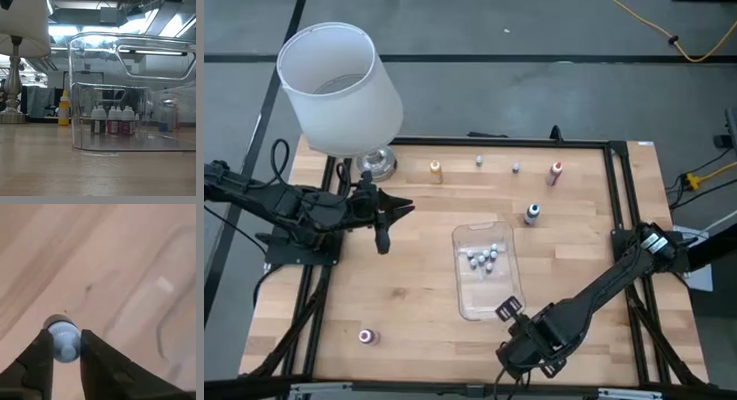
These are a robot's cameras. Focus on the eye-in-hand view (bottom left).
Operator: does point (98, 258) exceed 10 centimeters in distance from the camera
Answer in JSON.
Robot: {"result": true}
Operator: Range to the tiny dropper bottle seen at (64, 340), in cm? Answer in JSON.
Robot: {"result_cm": 11}
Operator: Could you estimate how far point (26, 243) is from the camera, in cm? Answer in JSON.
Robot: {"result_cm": 19}
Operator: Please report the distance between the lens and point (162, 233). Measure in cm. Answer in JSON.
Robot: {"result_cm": 22}
